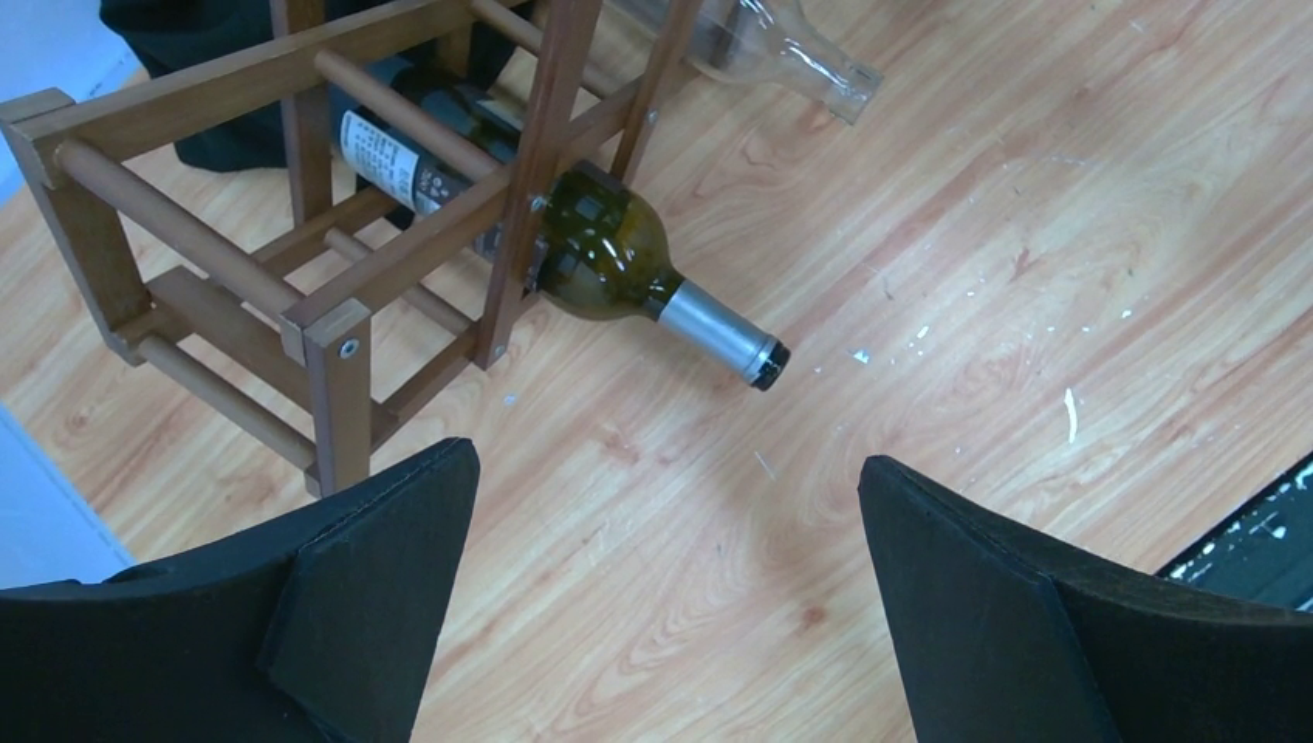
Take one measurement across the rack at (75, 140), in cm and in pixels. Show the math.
True size ≈ 26.1 cm
Edge pixels: (98, 325), (655, 112)
Size in the image = sqrt((655 - 98)^2 + (325 - 112)^2) = 596 px
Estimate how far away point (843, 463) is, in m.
0.433
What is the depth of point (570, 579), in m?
0.450
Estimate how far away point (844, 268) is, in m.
0.428
